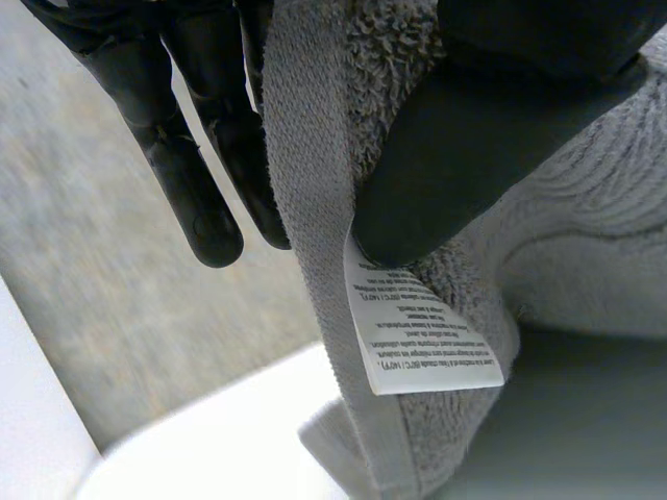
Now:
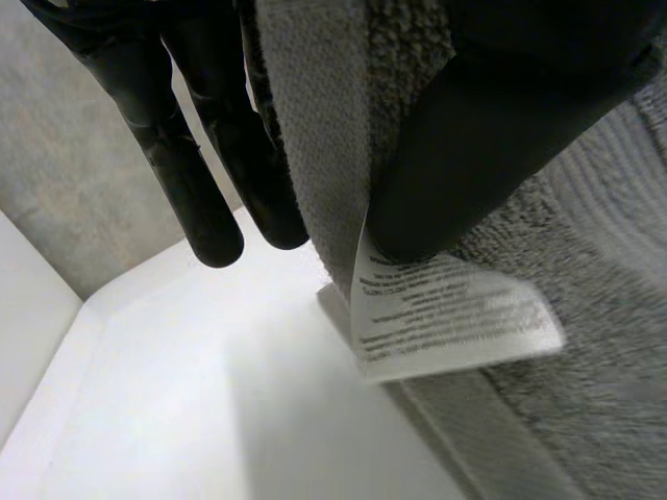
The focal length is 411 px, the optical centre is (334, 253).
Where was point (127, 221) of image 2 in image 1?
[164, 367]
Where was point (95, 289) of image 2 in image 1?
[117, 440]
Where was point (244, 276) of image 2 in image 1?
[278, 467]
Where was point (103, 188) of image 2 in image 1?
[147, 331]
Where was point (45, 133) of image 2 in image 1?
[102, 276]
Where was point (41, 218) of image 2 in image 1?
[79, 359]
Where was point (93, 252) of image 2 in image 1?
[123, 399]
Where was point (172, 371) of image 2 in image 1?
out of view
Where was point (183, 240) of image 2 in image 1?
[219, 392]
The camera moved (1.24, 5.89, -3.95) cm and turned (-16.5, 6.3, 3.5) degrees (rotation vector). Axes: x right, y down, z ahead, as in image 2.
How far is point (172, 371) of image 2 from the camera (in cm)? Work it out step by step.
Same point in image 1: out of view, so can't triangulate
Depth ≈ 32.9 cm
